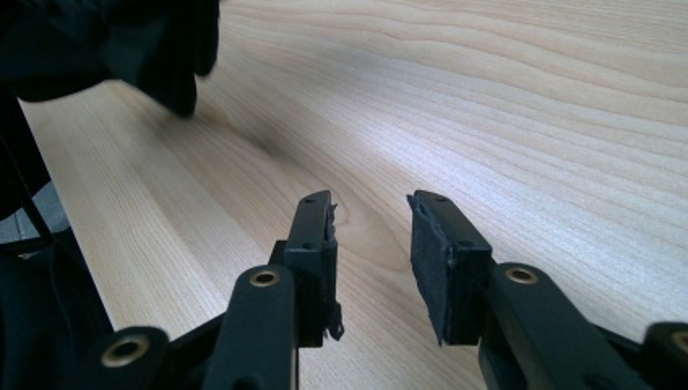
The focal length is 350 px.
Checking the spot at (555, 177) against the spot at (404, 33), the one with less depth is the spot at (555, 177).
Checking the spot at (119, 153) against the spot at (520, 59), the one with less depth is the spot at (520, 59).
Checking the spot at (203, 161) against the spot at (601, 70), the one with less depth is the spot at (601, 70).
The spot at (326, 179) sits 179 mm from the camera.
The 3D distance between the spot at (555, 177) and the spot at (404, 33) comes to 129 mm.
